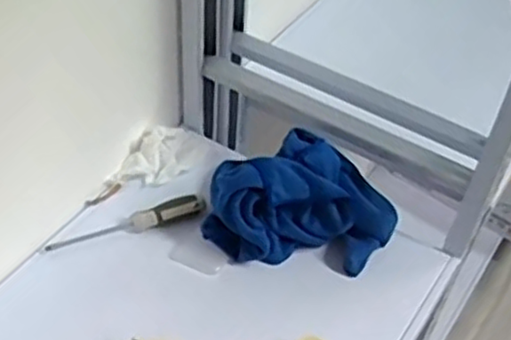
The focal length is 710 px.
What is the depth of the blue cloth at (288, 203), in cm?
79.8
